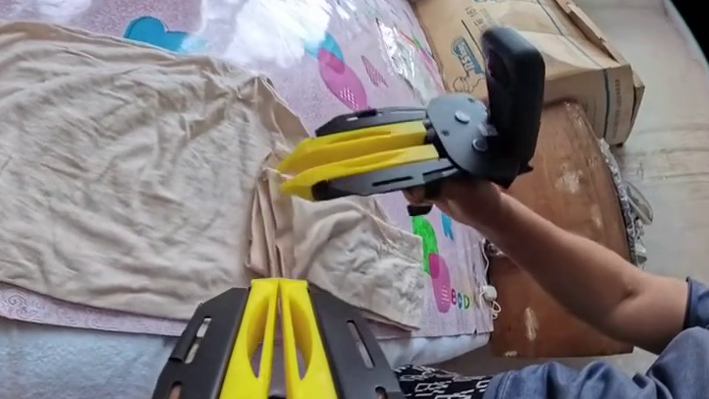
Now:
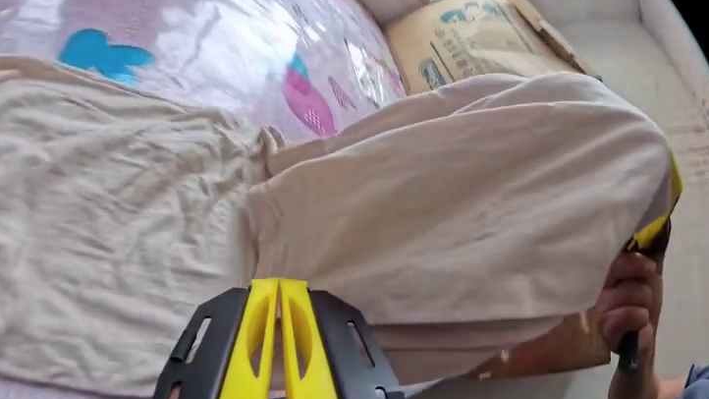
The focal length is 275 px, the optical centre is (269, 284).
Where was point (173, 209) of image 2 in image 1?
[151, 140]
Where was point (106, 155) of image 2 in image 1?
[91, 93]
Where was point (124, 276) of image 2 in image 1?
[92, 194]
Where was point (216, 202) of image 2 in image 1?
[193, 139]
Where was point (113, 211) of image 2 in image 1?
[91, 138]
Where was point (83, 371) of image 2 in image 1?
[43, 273]
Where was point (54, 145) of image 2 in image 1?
[47, 86]
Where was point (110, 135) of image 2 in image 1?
[97, 77]
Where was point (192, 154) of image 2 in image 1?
[175, 94]
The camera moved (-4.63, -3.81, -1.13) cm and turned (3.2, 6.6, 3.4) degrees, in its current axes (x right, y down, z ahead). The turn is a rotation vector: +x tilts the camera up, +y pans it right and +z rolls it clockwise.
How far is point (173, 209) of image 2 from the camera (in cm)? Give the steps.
Match in image 1: (151, 140)
Lens distortion: too large to triangulate
Depth by eye ≈ 17.9 cm
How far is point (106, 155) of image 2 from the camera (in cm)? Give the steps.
Match in image 1: (91, 93)
Lens distortion: too large to triangulate
Depth by eye ≈ 14.5 cm
